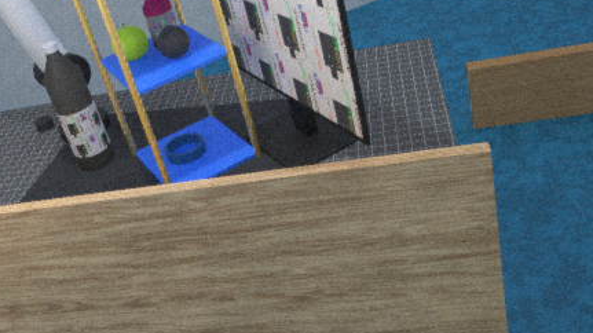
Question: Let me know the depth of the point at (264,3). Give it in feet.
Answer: 4.5

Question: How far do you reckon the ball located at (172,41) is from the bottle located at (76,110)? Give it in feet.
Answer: 1.0

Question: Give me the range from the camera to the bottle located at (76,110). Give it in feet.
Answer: 5.0

